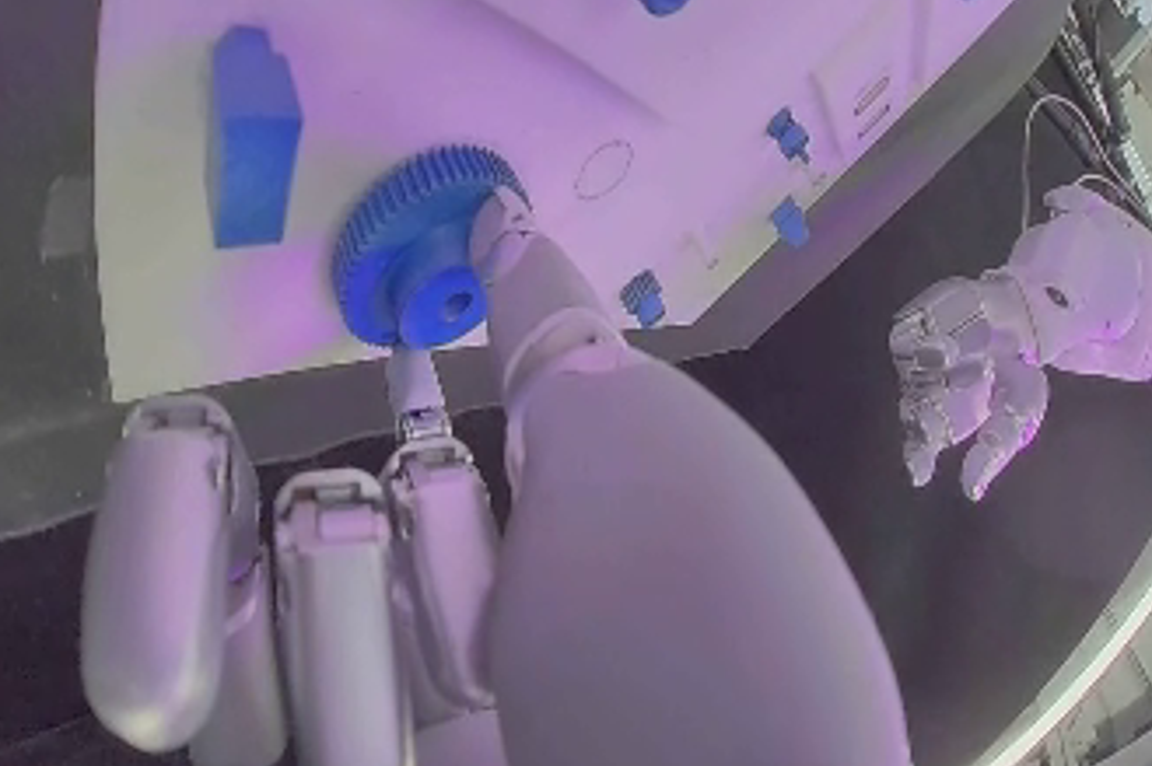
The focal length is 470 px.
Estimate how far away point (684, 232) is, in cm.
23.2
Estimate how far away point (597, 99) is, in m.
0.124
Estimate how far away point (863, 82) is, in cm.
17.2
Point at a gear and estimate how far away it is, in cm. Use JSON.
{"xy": [421, 250], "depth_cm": 11.5}
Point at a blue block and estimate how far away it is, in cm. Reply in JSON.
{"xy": [257, 138], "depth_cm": 5.5}
